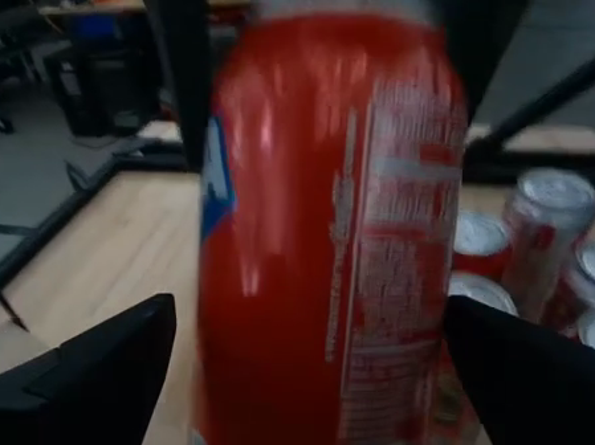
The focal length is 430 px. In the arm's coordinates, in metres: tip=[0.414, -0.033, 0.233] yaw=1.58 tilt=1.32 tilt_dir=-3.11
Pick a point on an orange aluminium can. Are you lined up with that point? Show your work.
Orange aluminium can: pixel (338, 131)
Spot straight below the gripper: (314, 317)
Offset right in the picture: about 0.005 m
Offset up in the picture: about -0.003 m
Picture right, in the arm's axes = (cos(yaw), sin(yaw)) = (cos(1.58), sin(1.58)) = (-0.009, 1.000)
Picture up, in the arm's axes = (-sin(yaw), cos(yaw)) = (-1.000, -0.009)
Move = offset right * picture right + offset up * picture up = 0.005 * (-0.009, 1.000) + (-0.003) * (-1.000, -0.009) = (0.003, 0.005) m
Target = tip + move = (0.414, -0.033) + (0.003, 0.005) = (0.417, -0.028) m
Length of the move = sqrt(0.003^2 + 0.005^2) = 0.006 m
Lined up (within 0.02 m)? 0.006 < 0.02, so yes
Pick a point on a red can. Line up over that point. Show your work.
Red can: pixel (481, 237)
Spot straight below the gripper: (314, 317)
Offset right in the picture: about 0.122 m
Offset up in the picture: about 0.162 m
Picture right, in the arm's axes = (cos(yaw), sin(yaw)) = (cos(1.58), sin(1.58)) = (-0.009, 1.000)
Picture up, in the arm's axes = (-sin(yaw), cos(yaw)) = (-1.000, -0.009)
Move = offset right * picture right + offset up * picture up = 0.122 * (-0.009, 1.000) + 0.162 * (-1.000, -0.009) = (-0.163, 0.121) m
Target = tip + move = (0.414, -0.033) + (-0.163, 0.121) = (0.251, 0.088) m
Length of the move = sqrt((-0.163)^2 + 0.121^2) = 0.203 m
Lined up before moving (within 0.02 m)? 0.203 >= 0.02, so no
